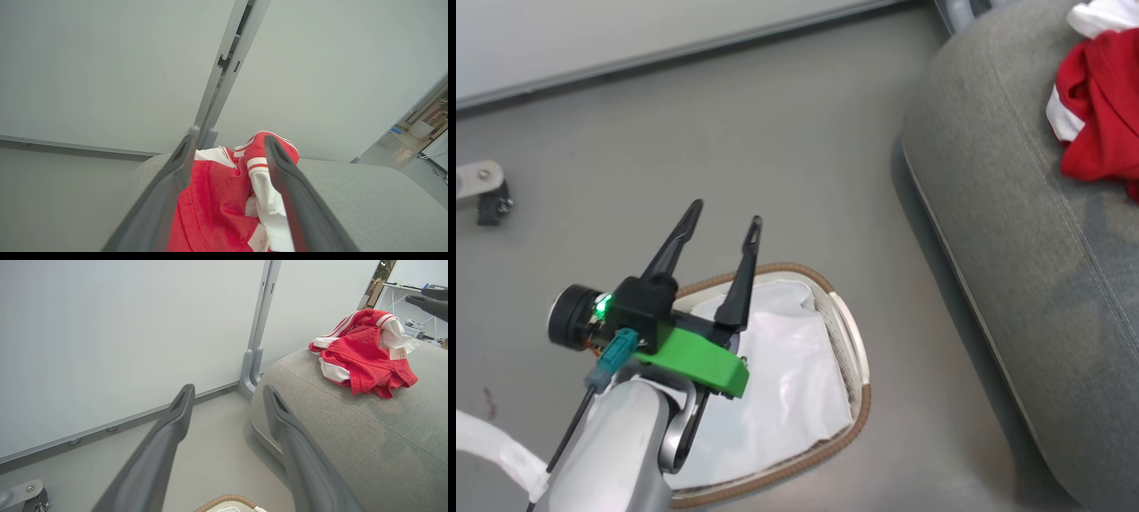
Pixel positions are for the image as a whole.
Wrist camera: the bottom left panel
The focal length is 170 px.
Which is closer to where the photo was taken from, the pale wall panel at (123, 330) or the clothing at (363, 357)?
the clothing
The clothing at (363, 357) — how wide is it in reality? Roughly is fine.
17 cm
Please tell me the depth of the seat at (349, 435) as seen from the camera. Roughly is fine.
34 cm
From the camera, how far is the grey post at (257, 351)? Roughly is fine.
79 cm
